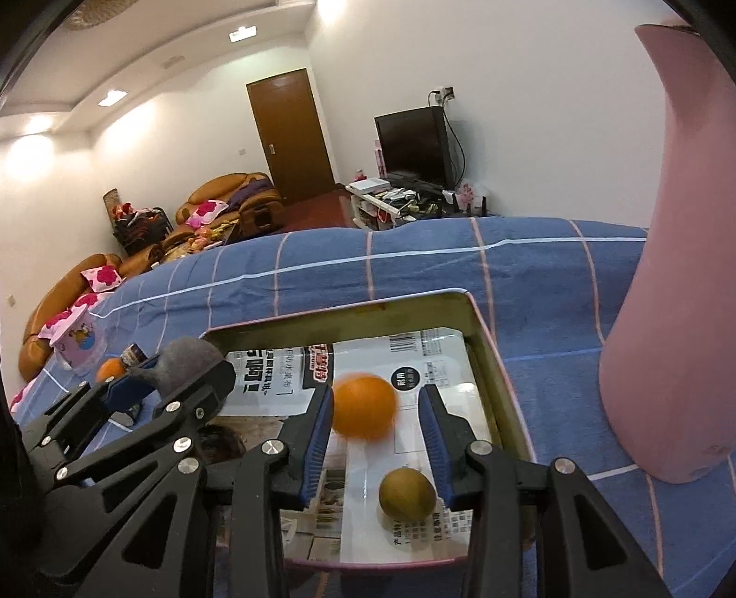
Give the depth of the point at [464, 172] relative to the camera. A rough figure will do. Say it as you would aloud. One thousand three hundred seventy-one millimetres.
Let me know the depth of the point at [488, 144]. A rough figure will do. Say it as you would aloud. One thousand one hundred seventeen millimetres.
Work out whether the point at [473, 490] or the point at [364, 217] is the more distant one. The point at [364, 217].
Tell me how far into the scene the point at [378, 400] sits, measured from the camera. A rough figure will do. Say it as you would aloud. One hundred thirty-eight millimetres.
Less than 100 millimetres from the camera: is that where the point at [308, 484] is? Yes.
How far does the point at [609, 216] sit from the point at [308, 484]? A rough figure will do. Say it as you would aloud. One thousand sixty-six millimetres.
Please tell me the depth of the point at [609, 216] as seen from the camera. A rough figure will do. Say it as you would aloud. Six hundred seventy-one millimetres.
